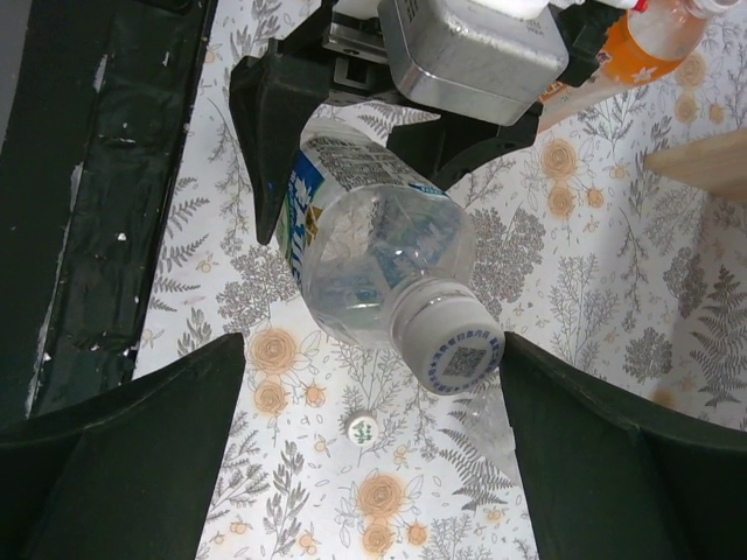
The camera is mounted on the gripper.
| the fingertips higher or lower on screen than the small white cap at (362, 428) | higher |
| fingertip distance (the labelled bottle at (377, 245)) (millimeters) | 35 |
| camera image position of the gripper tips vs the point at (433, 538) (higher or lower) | higher |
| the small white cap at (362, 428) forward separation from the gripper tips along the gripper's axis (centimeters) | 8.4 |
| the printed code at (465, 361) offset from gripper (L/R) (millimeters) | 28 to the right |
